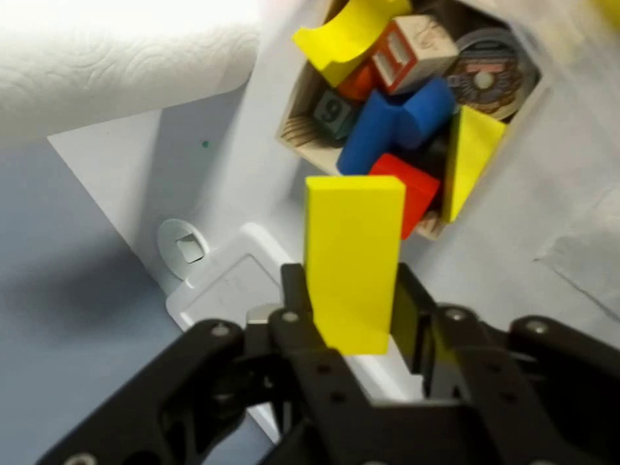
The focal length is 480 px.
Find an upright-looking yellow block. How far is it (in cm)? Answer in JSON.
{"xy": [479, 129], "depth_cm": 25.9}
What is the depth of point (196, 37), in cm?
33.0
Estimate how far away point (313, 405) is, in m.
0.087
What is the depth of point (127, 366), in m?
0.529
